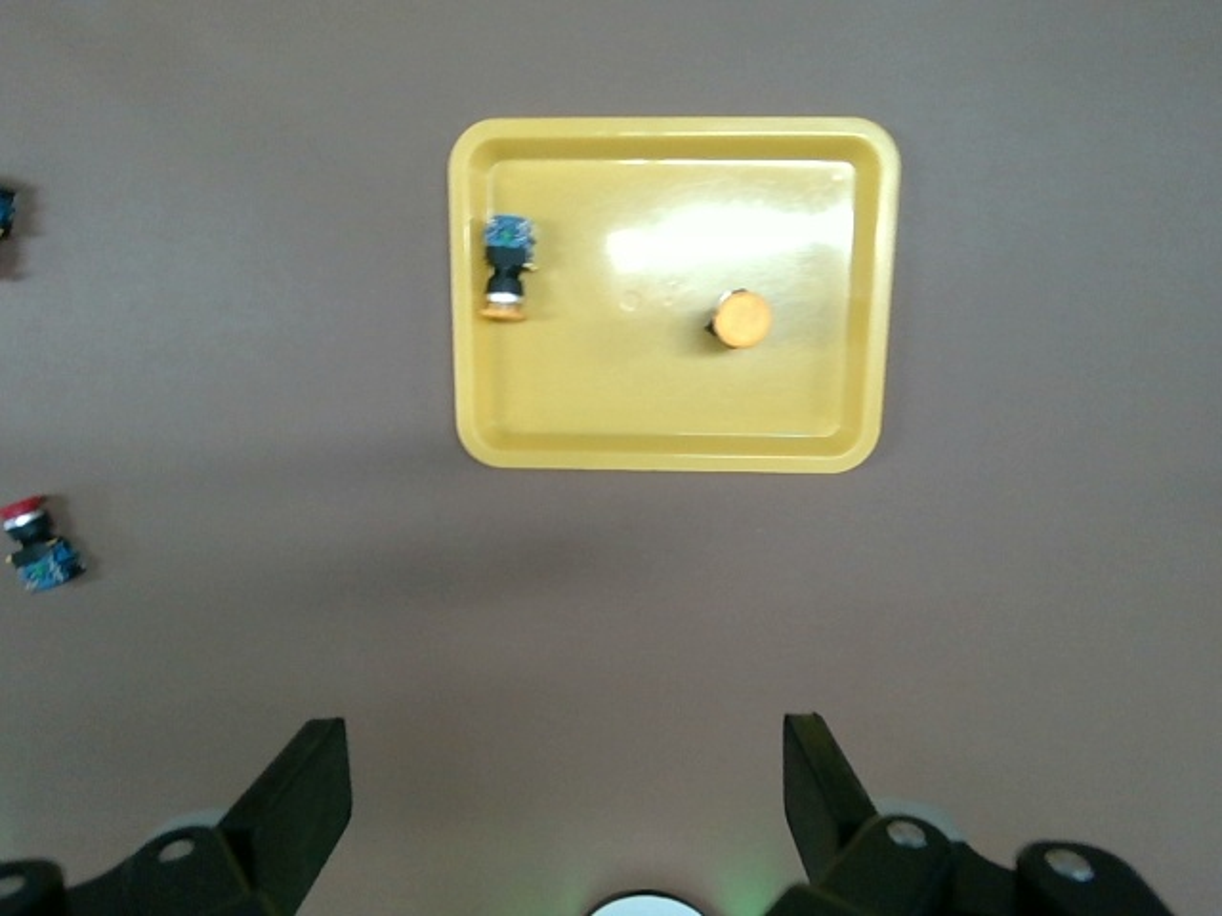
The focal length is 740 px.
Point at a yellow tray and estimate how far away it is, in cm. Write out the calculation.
Location: (659, 214)
Endpoints: (453, 294), (888, 294)
Apparent size = 888 - 453 = 435 px
Physical size ≈ 33.2 cm
Distance from the camera = focal length · physical size / apparent size = 740 · 33.2 / 435 = 56.5 cm
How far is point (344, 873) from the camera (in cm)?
71.2
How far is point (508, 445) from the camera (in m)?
0.603
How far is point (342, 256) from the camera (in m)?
0.597
